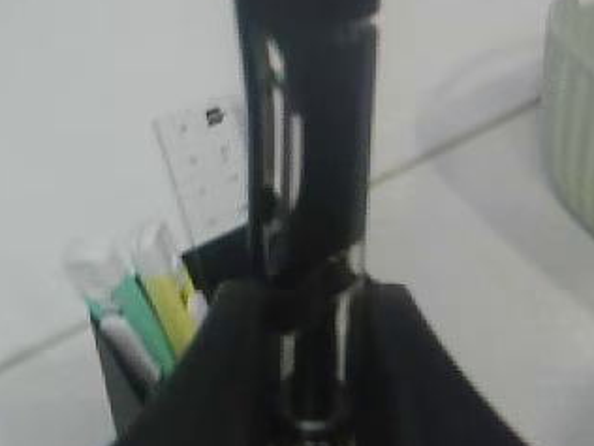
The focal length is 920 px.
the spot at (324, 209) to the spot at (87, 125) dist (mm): 390
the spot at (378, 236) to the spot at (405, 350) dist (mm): 325
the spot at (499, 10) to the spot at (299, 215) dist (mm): 469
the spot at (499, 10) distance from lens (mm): 540
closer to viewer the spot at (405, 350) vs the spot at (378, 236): spot at (405, 350)
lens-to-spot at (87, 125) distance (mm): 474
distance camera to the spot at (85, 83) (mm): 497
